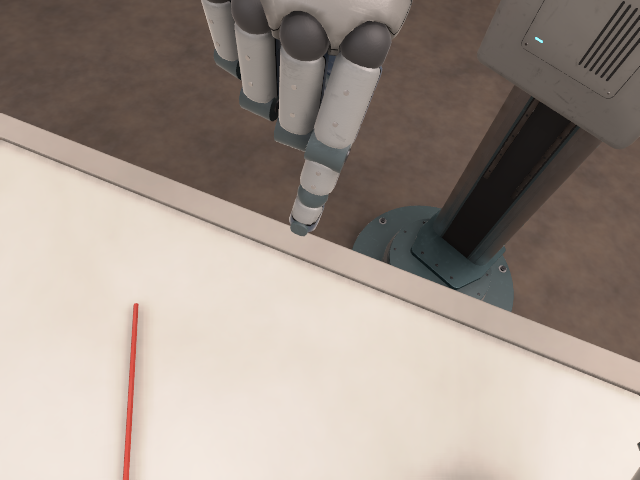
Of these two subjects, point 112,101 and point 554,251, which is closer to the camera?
point 554,251

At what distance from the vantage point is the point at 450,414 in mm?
501

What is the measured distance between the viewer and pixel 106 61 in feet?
5.94

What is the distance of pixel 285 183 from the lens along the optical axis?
1.57 meters

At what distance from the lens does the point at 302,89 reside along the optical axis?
155 mm

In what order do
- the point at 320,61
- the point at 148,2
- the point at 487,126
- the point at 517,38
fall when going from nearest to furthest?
the point at 320,61 → the point at 517,38 → the point at 487,126 → the point at 148,2

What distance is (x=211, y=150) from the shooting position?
161.9cm

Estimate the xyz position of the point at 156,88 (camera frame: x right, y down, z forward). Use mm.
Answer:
(-675, -626, 1756)

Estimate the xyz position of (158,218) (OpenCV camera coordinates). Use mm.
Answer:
(-228, -30, 600)

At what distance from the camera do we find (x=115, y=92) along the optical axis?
172.8 cm

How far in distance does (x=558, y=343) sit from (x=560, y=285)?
103.7cm

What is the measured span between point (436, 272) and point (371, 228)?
28.7 cm

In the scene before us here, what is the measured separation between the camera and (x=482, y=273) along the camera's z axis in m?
1.27

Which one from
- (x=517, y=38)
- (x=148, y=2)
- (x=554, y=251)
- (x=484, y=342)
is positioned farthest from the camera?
(x=148, y=2)

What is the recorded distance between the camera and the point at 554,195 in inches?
64.35

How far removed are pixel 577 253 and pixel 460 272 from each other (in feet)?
1.83

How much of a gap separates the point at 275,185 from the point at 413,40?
1079 mm

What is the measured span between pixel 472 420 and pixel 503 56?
50.9 centimetres

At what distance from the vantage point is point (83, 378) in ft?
1.61

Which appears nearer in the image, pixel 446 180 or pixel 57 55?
pixel 446 180

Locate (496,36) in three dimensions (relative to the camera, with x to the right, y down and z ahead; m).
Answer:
(0.257, -0.296, 0.618)

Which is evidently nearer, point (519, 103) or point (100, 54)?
point (519, 103)

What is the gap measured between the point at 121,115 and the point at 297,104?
175.0 cm
